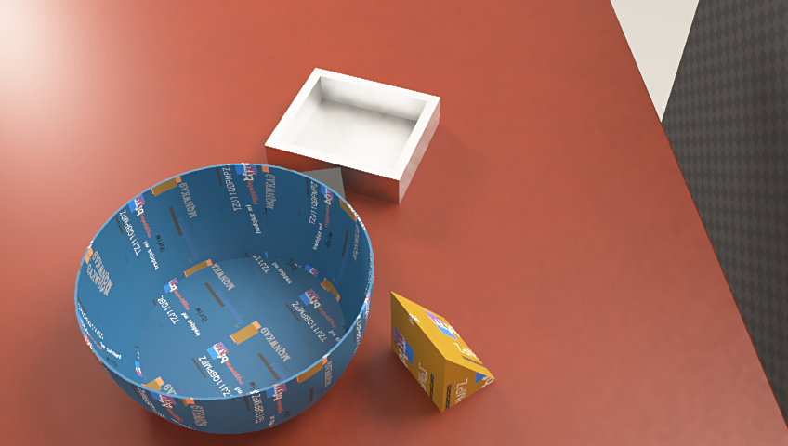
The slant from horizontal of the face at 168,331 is 0 degrees.
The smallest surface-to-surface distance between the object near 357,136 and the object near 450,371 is 102 millimeters.
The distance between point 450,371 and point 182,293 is 194 millimeters.
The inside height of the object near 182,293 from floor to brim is 71 millimeters.
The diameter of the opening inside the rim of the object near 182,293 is 165 millimeters.
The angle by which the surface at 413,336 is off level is 90 degrees.
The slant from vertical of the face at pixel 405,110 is 0 degrees.
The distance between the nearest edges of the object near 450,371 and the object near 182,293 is 10 millimeters.
